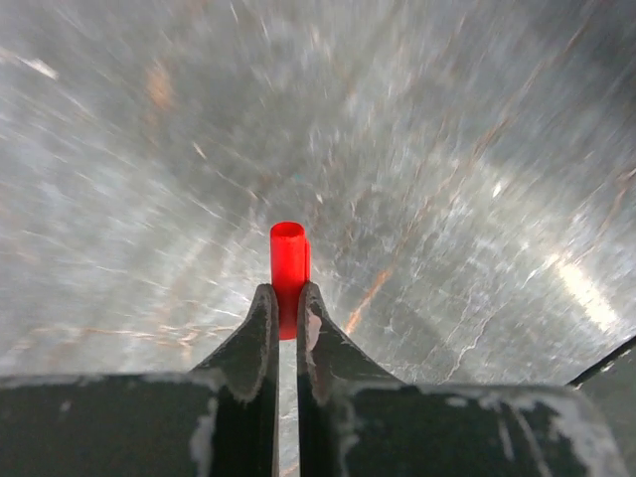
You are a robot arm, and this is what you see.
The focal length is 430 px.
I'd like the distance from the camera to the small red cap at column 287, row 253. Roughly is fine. 0.13 m
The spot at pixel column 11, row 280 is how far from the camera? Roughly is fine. 0.24 m
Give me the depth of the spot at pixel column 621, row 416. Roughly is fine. 0.33 m
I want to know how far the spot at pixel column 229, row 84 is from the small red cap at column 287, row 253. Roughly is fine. 0.13 m
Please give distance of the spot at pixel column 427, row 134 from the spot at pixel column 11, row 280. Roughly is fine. 0.25 m
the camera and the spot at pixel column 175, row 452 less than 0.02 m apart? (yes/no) No
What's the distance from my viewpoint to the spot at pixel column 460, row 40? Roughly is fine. 0.23 m
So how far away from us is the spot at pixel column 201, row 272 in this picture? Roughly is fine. 0.25 m
